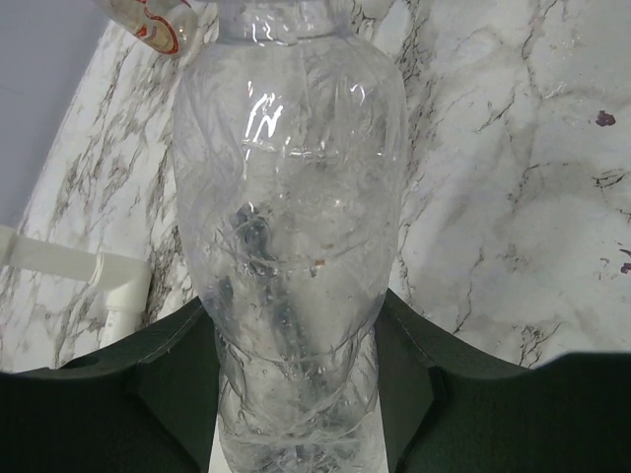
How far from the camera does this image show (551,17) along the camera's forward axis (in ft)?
0.741

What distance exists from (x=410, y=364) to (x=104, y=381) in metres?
0.060

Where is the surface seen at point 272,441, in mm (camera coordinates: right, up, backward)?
(-15, -66, -127)

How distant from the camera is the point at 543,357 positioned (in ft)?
0.666

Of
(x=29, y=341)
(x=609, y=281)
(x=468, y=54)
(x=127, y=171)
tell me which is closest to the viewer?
(x=609, y=281)

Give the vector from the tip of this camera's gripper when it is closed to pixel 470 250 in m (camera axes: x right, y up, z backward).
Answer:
(0.097, 0.013, -0.081)

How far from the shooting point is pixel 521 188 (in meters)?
0.221

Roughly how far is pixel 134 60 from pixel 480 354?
51.0cm

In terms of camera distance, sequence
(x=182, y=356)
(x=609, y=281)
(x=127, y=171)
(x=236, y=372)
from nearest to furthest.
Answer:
(x=182, y=356), (x=236, y=372), (x=609, y=281), (x=127, y=171)

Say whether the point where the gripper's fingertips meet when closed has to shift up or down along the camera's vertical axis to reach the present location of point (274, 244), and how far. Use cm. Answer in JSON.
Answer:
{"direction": "up", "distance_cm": 1.8}

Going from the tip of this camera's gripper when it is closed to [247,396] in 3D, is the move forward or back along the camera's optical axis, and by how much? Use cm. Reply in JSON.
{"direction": "back", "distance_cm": 2.9}

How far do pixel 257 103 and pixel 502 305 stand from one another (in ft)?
0.610

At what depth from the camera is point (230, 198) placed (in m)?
0.096

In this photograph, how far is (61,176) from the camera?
503mm

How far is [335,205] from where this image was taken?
0.334 ft

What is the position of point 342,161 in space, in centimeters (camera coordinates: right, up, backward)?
(0.6, 2.0, -9.8)

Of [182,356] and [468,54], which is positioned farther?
[468,54]

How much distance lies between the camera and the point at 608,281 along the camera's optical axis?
19.4 cm

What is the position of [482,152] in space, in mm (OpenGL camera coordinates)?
(100, 54, -235)

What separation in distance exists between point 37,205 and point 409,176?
0.521 metres

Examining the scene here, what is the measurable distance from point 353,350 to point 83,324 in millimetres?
412

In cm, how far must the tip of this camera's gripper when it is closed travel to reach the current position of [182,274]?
23.7

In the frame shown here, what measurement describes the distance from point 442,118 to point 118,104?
0.389 metres

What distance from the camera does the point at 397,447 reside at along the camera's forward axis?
3.89 inches

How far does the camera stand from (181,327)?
98mm

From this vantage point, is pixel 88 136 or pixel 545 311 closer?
pixel 545 311

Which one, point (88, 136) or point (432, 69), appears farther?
point (88, 136)
